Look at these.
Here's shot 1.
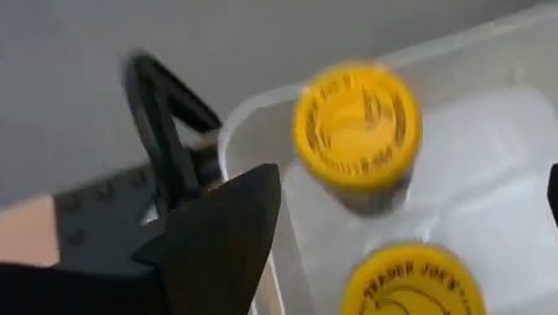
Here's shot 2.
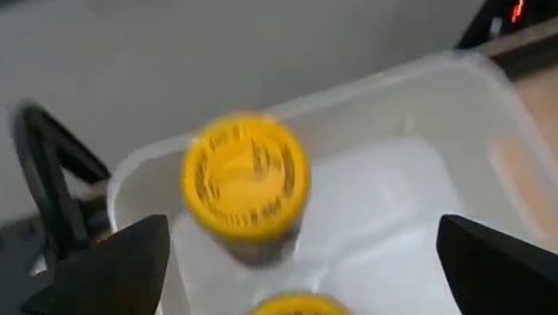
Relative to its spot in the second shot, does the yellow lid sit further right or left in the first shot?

right

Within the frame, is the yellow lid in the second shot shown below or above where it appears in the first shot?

below

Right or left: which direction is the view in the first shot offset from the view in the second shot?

left

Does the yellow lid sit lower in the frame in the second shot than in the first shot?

yes

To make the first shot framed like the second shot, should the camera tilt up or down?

up

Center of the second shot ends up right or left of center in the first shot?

right

